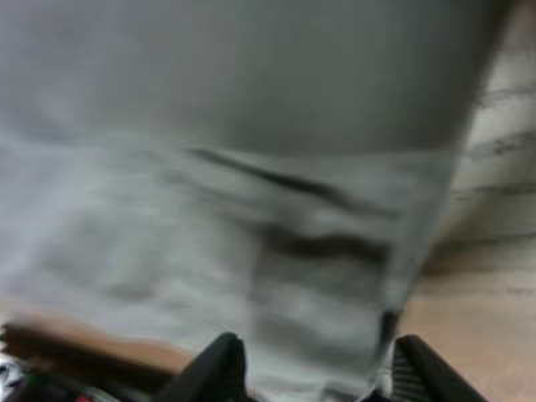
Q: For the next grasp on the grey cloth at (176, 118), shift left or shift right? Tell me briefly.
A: Pretty sure it's left.
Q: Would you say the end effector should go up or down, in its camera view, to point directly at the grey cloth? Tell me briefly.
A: Up.
